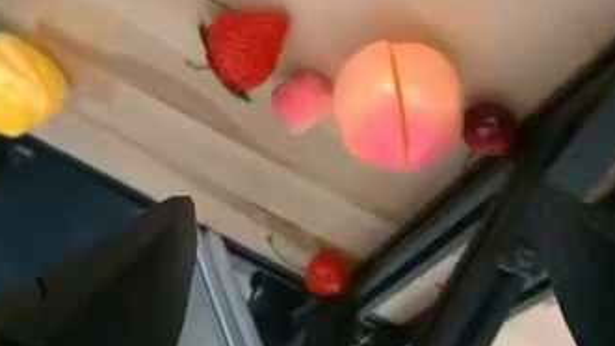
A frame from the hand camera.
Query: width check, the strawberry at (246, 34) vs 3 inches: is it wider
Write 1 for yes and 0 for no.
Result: 0
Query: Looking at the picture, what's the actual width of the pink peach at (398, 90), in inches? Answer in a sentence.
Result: The true width of the pink peach at (398, 90) is 2.1 inches.
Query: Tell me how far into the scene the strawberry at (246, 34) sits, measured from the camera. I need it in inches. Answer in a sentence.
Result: The range from the camera to the strawberry at (246, 34) is 9.7 inches.
